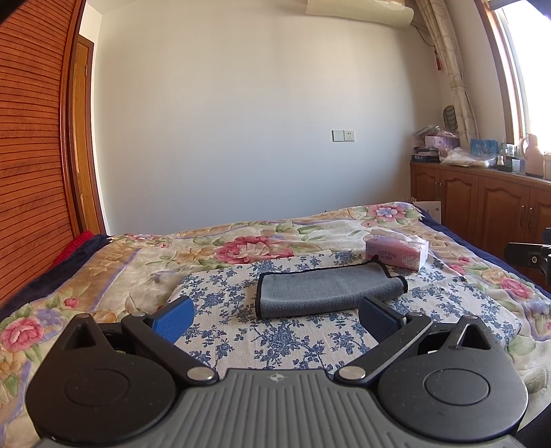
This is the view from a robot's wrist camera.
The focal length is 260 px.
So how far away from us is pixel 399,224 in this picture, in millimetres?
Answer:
around 973mm
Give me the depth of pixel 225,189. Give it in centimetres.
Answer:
around 177.2cm
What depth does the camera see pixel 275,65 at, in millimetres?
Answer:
around 1517mm
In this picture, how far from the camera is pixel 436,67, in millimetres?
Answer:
around 1543mm
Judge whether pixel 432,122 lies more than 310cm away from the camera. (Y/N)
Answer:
N
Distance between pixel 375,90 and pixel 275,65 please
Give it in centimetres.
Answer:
around 77.3cm
